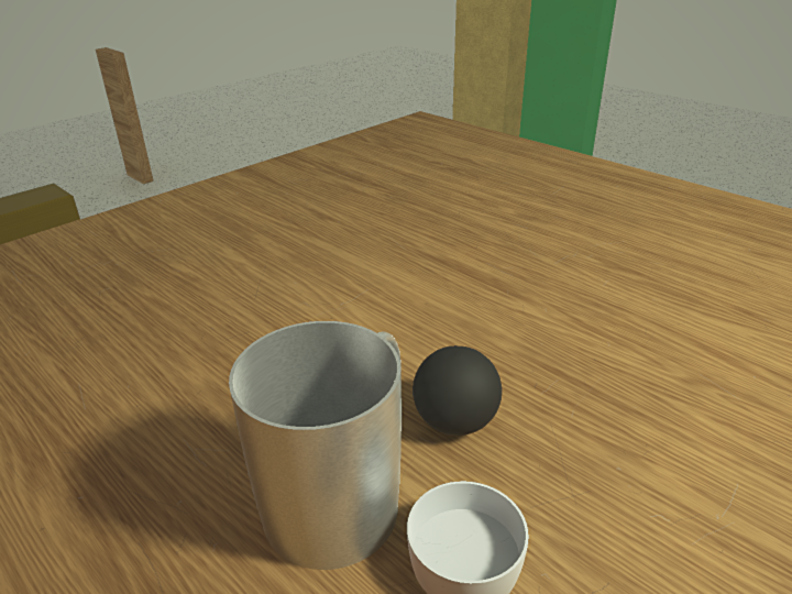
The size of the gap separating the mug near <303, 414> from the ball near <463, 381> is 13 mm.
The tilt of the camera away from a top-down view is 58°.
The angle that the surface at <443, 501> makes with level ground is 85°.
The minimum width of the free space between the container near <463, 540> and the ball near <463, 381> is 52 mm.
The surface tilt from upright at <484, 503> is 5°.
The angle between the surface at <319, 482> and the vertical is 1°.
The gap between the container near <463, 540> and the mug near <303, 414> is 13 mm.
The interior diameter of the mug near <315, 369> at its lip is 93 mm.
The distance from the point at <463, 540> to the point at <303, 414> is 134 mm.
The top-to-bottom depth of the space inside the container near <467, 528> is 23 mm.
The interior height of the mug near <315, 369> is 116 mm.
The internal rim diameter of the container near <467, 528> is 68 mm.
